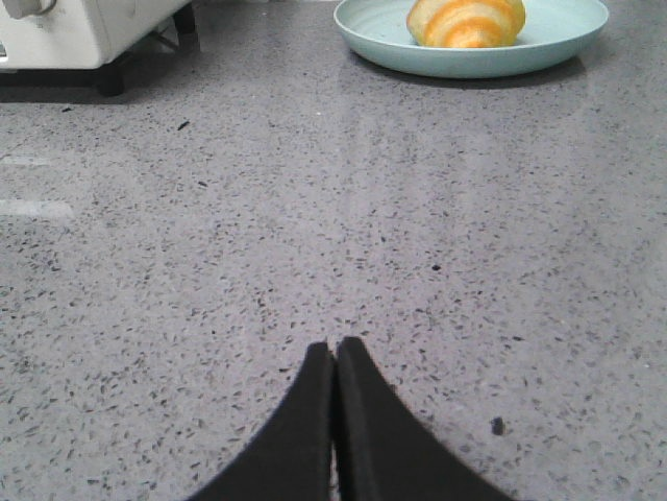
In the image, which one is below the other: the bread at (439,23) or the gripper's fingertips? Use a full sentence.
The gripper's fingertips appear below the bread at (439,23) in the image.
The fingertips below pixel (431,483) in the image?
No.
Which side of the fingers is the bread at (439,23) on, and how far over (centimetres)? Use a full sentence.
The lateral move that lines the hand up with the bread at (439,23) is 7.5 centimetres right.
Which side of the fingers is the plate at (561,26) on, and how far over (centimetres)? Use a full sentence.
The lateral move that lines the hand up with the plate at (561,26) is 18.0 centimetres right.
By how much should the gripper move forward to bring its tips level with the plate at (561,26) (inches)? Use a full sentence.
Along where the gripper points, the separation between its tips and the plate at (561,26) is 13.2 inches.
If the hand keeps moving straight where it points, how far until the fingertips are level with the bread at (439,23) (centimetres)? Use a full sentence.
In the gripper's forward direction, the gap from the tips to the bread at (439,23) measures 29.0 centimetres.
